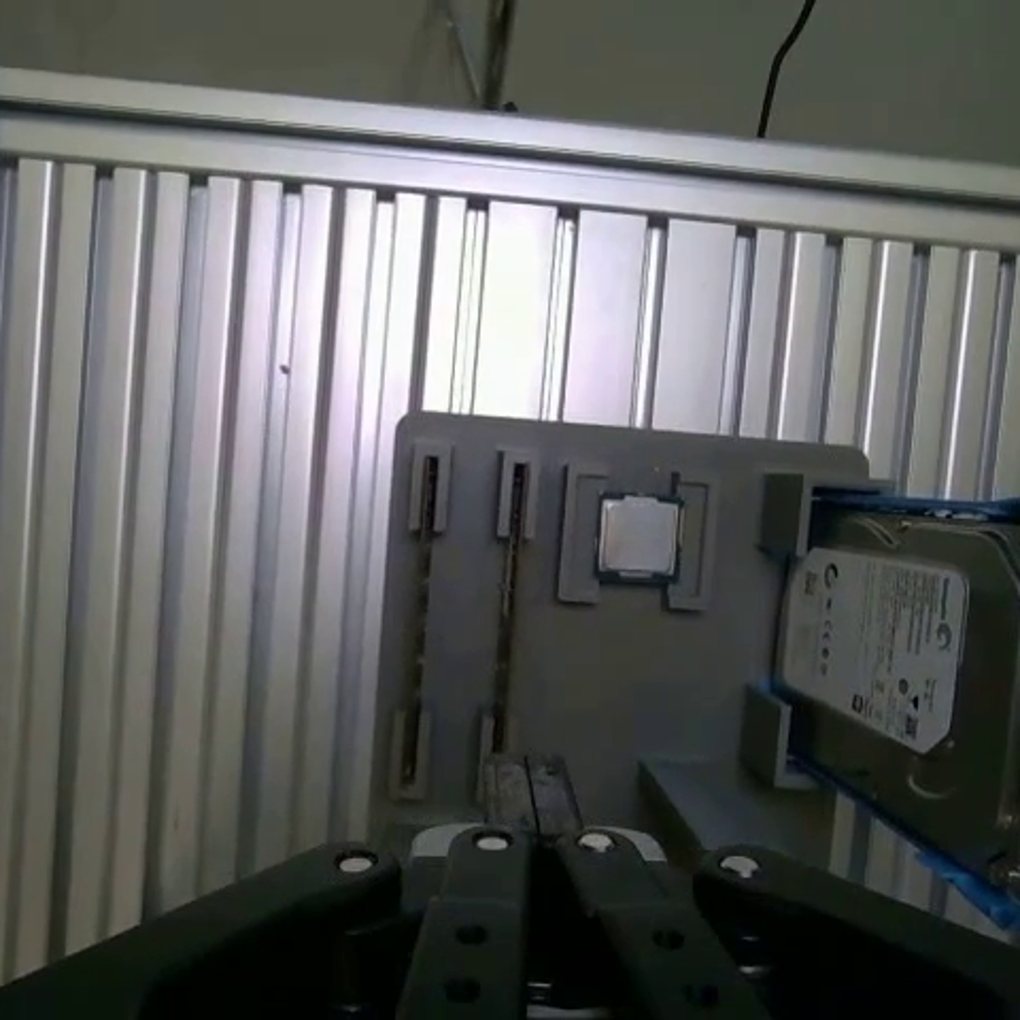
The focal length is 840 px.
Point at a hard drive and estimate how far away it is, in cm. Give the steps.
Pixel: (927, 678)
Edge pixels: (911, 838), (963, 512)
Apparent size = √((963 - 911)² + (838 - 512)²) = 330 px
Actual size ≈ 10.3 cm
Distance from the camera = focal length · actual size / apparent size = 840 · 10.3 / 330 = 26.2 cm
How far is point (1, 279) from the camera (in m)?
0.358
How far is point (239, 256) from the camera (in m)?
0.359
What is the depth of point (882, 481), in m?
0.334
